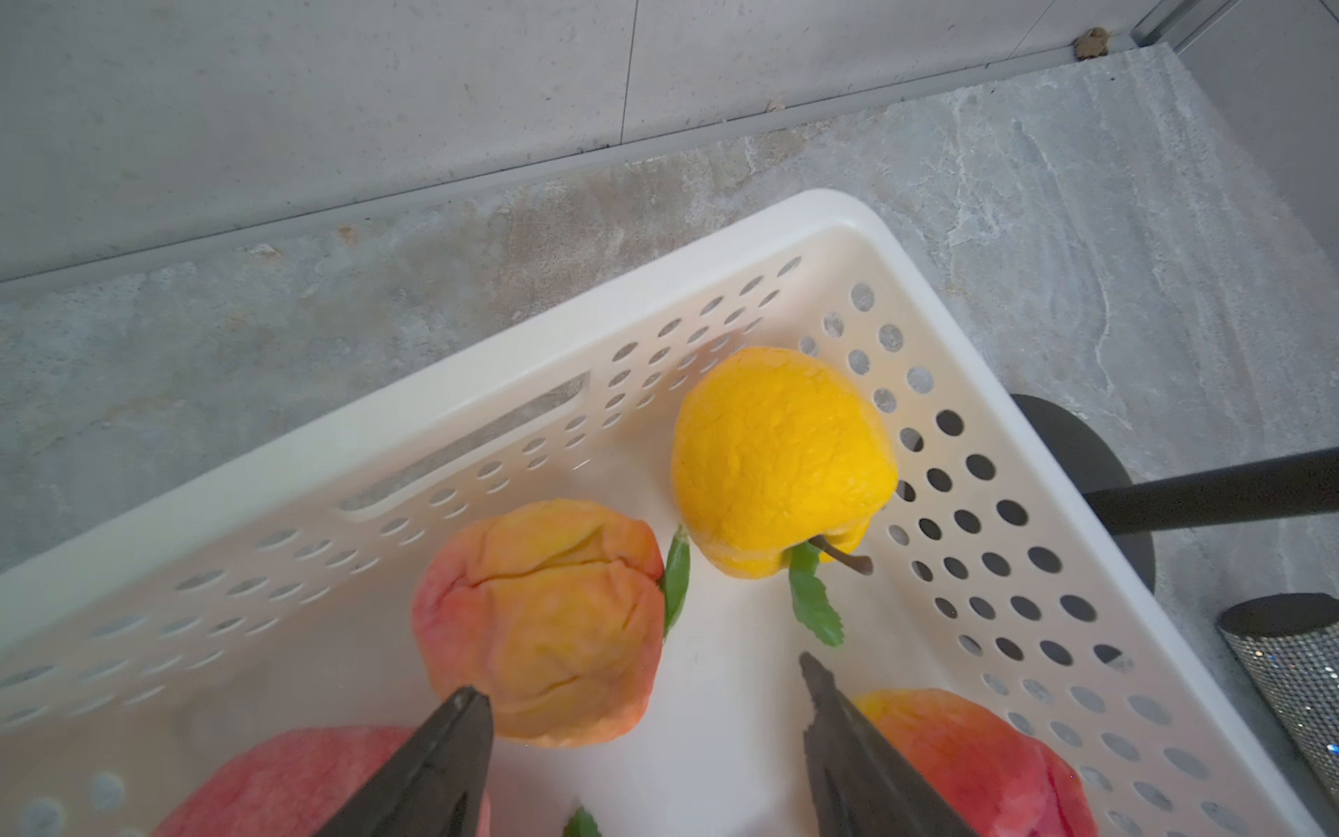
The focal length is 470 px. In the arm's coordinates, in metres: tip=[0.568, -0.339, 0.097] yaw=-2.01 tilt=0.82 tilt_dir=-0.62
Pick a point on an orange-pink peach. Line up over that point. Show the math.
Orange-pink peach: pixel (542, 616)
Where the gripper would land: (645, 690)
Gap right in the image ≈ -0.024 m
Gap up in the image ≈ 0.015 m
Image right, in the arm's axes = (cos(yaw), sin(yaw)) = (cos(-2.01), sin(-2.01)) = (-0.425, -0.905)
Image up, in the arm's axes = (-sin(yaw), cos(yaw)) = (0.905, -0.425)
Move = gap right × image right + gap up × image up = -0.024 × (-0.425, -0.905) + 0.015 × (0.905, -0.425) = (0.024, 0.015) m
Goal = tip + move = (0.568, -0.339) + (0.024, 0.015) = (0.592, -0.324) m
Length of the move = √(0.024² + 0.015²) = 0.028 m
Lined up to begin with (within 0.02 m)? 0.028 ≥ 0.02, so no
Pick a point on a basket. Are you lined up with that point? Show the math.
Basket: pixel (834, 210)
Where the gripper would land: (645, 690)
Gap right in the image ≈ 0.044 m
Gap up in the image ≈ 0.108 m
Image right, in the arm's axes = (cos(yaw), sin(yaw)) = (cos(-2.01), sin(-2.01)) = (-0.425, -0.905)
Image up, in the arm's axes = (-sin(yaw), cos(yaw)) = (0.905, -0.425)
Move = gap right × image right + gap up × image up = 0.044 × (-0.425, -0.905) + 0.108 × (0.905, -0.425) = (0.079, -0.086) m
Goal = tip + move = (0.568, -0.339) + (0.079, -0.086) = (0.647, -0.425) m
Length of the move = √(0.079² + (-0.086)²) = 0.117 m
Lined up (within 0.02 m)? 0.117 ≥ 0.02, so no
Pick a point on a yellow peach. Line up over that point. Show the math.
Yellow peach: pixel (783, 457)
Where the gripper would land: (645, 690)
Gap right in the image ≈ 0.032 m
Gap up in the image ≈ 0.049 m
Image right, in the arm's axes = (cos(yaw), sin(yaw)) = (cos(-2.01), sin(-2.01)) = (-0.425, -0.905)
Image up, in the arm's axes = (-sin(yaw), cos(yaw)) = (0.905, -0.425)
Move = gap right × image right + gap up × image up = 0.032 × (-0.425, -0.905) + 0.049 × (0.905, -0.425) = (0.031, -0.050) m
Goal = tip + move = (0.568, -0.339) + (0.031, -0.050) = (0.599, -0.389) m
Length of the move = √(0.031² + (-0.050)²) = 0.059 m
Lined up to begin with (within 0.02 m)? 0.059 ≥ 0.02, so no
